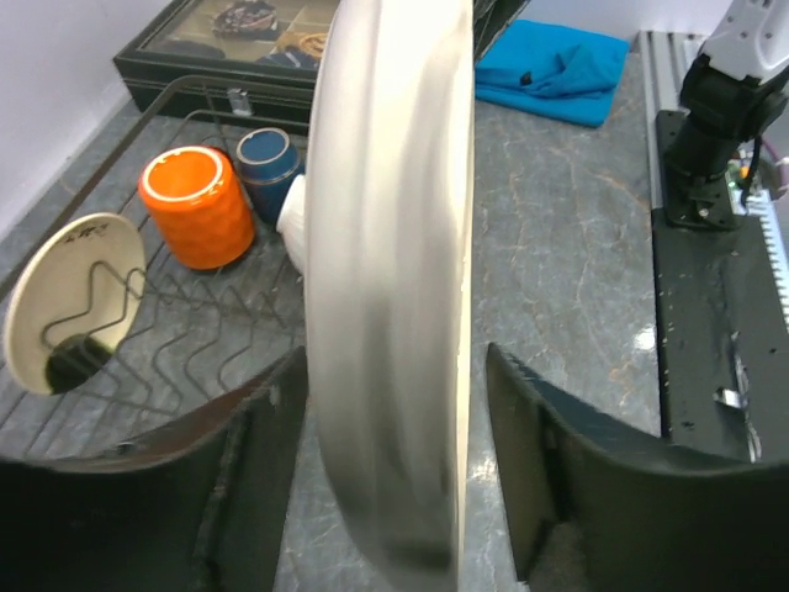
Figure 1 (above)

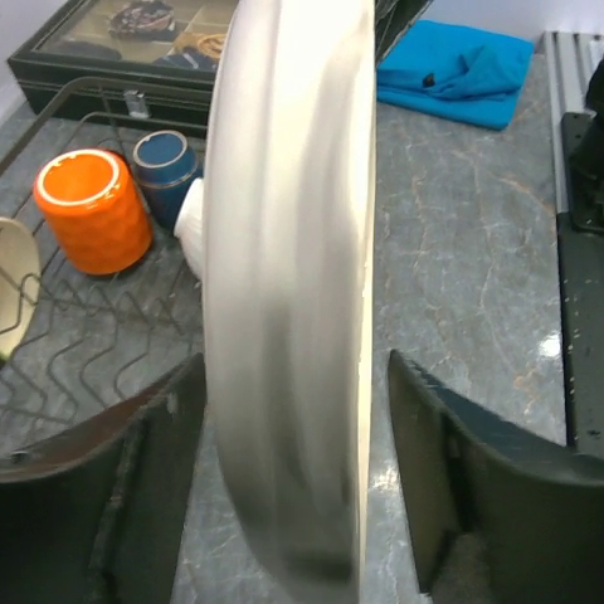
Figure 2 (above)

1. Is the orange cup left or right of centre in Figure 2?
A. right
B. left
B.
